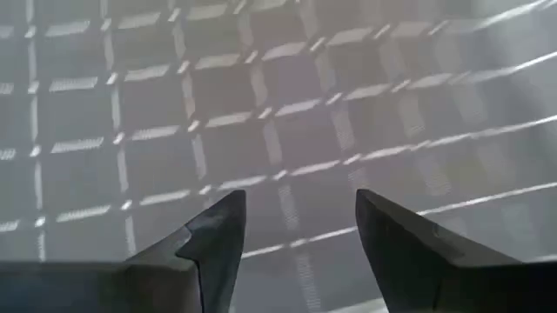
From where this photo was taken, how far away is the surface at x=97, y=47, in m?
0.14
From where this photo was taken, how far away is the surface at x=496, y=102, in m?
0.15
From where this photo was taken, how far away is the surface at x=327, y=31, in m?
0.15
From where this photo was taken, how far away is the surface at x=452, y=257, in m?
0.06
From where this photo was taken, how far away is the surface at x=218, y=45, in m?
0.15
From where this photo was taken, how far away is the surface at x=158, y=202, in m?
0.13
